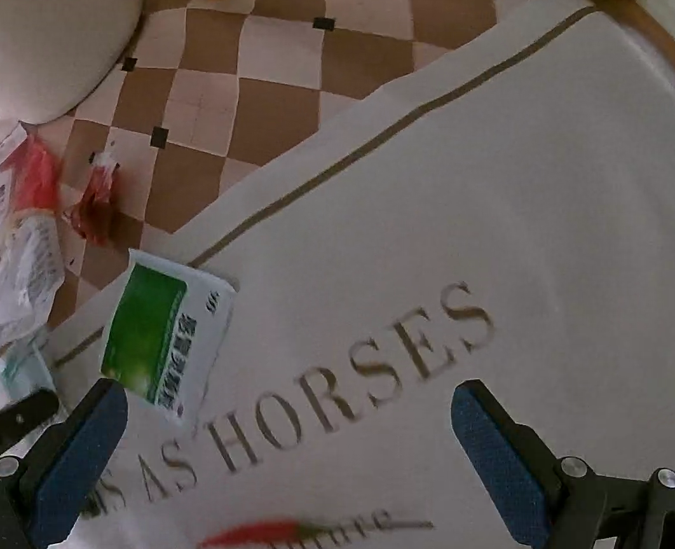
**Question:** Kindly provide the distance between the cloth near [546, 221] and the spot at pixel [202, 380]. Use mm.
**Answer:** Approx. 163 millimetres.

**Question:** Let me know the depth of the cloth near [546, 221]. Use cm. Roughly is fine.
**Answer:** Approx. 14 centimetres.

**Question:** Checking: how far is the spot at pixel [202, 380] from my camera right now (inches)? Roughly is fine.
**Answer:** Approx. 7 inches.

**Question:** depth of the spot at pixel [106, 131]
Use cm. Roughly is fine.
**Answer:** Approx. 20 centimetres.

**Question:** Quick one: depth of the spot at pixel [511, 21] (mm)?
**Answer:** Approx. 154 millimetres.

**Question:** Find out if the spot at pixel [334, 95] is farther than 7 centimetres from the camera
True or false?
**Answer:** True.

